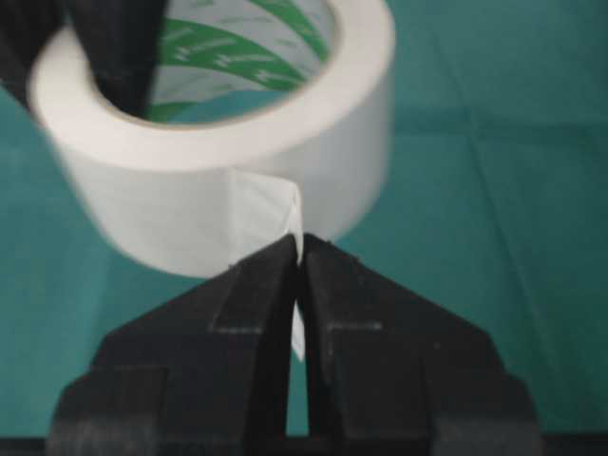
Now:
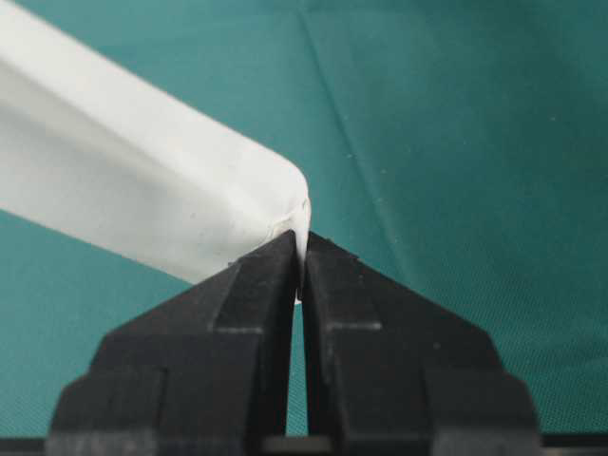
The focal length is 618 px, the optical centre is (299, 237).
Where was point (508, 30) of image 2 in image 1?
out of view
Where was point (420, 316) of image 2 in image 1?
on the gripper
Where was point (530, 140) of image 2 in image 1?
out of view
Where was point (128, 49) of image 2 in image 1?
hidden
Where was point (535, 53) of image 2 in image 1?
out of view
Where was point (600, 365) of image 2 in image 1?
out of view
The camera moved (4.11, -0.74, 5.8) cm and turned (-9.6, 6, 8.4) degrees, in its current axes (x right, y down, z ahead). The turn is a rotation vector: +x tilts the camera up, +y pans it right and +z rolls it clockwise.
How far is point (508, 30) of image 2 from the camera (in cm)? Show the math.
In image 1: out of view, so can't triangulate
Depth ≈ 36.2 cm
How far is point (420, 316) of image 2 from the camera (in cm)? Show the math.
In image 1: it moves with the camera, so can't triangulate
Depth ≈ 9.2 cm
